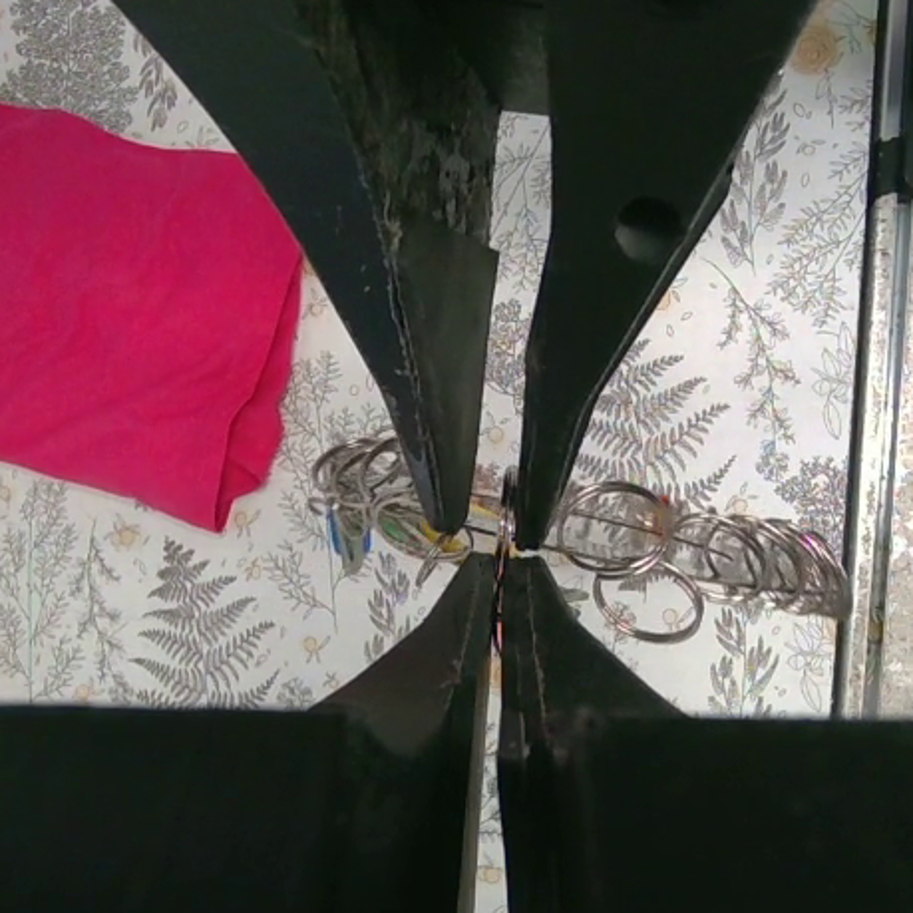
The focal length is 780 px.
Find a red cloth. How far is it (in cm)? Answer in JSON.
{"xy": [86, 293], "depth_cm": 47.4}
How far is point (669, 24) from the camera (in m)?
0.061
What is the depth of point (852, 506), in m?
0.423
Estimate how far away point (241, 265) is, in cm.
45.8
